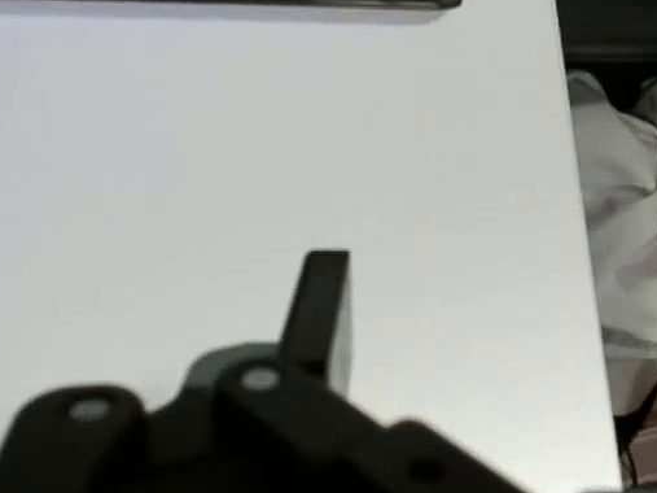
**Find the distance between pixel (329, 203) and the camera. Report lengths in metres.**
About 0.464 metres

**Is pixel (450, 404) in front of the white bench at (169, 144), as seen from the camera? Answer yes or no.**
No

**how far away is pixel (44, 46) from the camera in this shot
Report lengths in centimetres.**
About 42.6 centimetres

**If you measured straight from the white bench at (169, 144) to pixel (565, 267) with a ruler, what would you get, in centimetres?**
About 20.9 centimetres

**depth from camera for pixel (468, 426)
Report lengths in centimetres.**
About 52.6 centimetres

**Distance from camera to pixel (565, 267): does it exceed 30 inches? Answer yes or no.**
No

